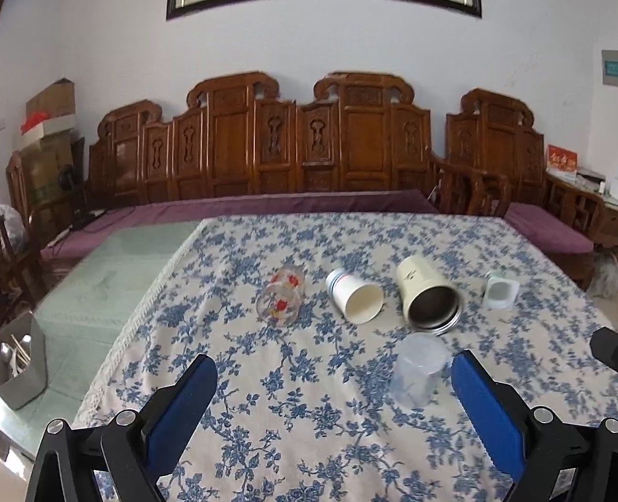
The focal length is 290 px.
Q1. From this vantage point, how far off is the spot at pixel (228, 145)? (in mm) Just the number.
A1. 1450

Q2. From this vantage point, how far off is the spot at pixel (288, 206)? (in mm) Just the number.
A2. 1281

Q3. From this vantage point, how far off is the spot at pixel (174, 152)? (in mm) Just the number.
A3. 1467

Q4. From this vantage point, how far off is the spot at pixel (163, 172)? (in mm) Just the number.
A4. 1495

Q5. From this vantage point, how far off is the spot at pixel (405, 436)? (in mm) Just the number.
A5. 264

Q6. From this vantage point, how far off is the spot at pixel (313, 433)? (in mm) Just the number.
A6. 281

